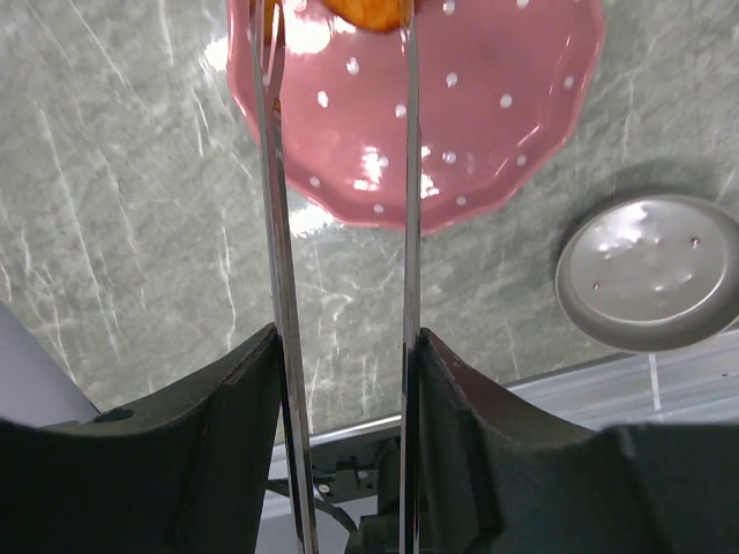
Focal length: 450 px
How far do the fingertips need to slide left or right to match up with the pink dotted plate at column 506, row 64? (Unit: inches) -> right by 3.2in
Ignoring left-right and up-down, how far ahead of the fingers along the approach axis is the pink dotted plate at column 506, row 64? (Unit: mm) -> about 170mm
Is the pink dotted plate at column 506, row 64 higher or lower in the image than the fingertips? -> higher
